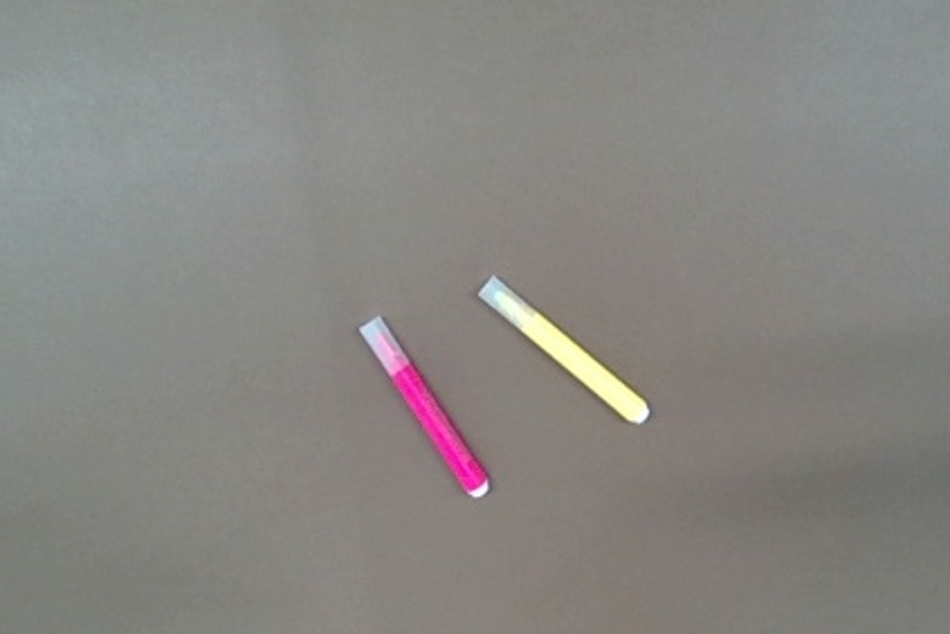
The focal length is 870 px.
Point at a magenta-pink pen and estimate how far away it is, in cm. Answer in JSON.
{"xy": [378, 338], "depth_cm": 54.4}
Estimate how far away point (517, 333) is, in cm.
54.6
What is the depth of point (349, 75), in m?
0.509
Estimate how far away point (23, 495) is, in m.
0.569
